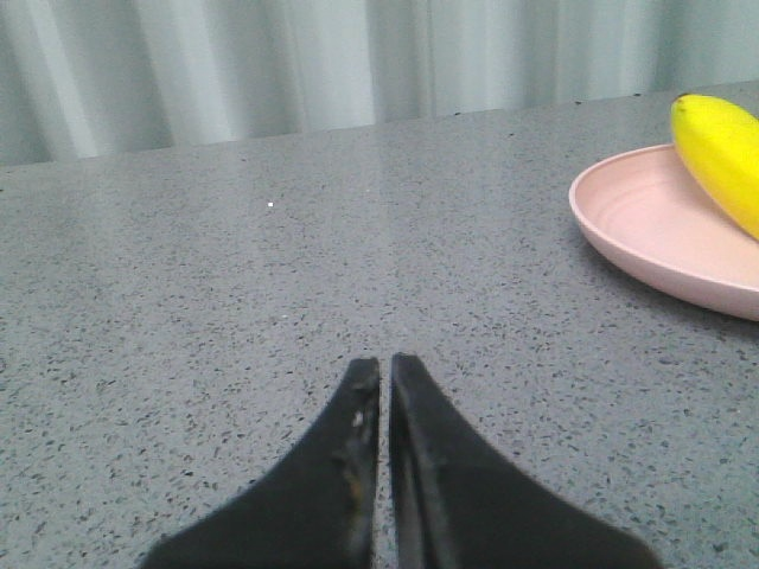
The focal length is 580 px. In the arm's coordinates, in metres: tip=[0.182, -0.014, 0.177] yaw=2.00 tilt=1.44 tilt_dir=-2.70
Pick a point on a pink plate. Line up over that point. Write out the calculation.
Pink plate: pixel (646, 224)
Spot straight below the gripper: below the picture
Gap right in the picture ~ 0.148 m
Gap up in the picture ~ 0.208 m
Picture right, in the arm's axes = (cos(yaw), sin(yaw)) = (cos(2.00), sin(2.00)) = (-0.416, 0.909)
Picture up, in the arm's axes = (-sin(yaw), cos(yaw)) = (-0.909, -0.416)
Move = gap right * picture right + gap up * picture up = 0.148 * (-0.416, 0.909) + 0.208 * (-0.909, -0.416) = (-0.251, 0.048) m
New position = tip + move = (0.182, -0.014) + (-0.251, 0.048) = (-0.069, 0.034) m
Distance to move = sqrt((-0.251)**2 + 0.048**2) = 0.256 m
Lined up to begin with (within 0.02 m)? 0.256 >= 0.02, so no
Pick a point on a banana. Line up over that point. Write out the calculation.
Banana: pixel (719, 152)
Spot straight below the gripper: below the picture
Gap right in the picture ~ 0.176 m
Gap up in the picture ~ 0.203 m
Picture right, in the arm's axes = (cos(yaw), sin(yaw)) = (cos(2.00), sin(2.00)) = (-0.416, 0.909)
Picture up, in the arm's axes = (-sin(yaw), cos(yaw)) = (-0.909, -0.416)
Move = gap right * picture right + gap up * picture up = 0.176 * (-0.416, 0.909) + 0.203 * (-0.909, -0.416) = (-0.258, 0.076) m
New position = tip + move = (0.182, -0.014) + (-0.258, 0.076) = (-0.076, 0.062) m
Distance to move = sqrt((-0.258)**2 + 0.076**2) = 0.269 m
Lined up to begin with (within 0.02 m)? 0.269 >= 0.02, so no
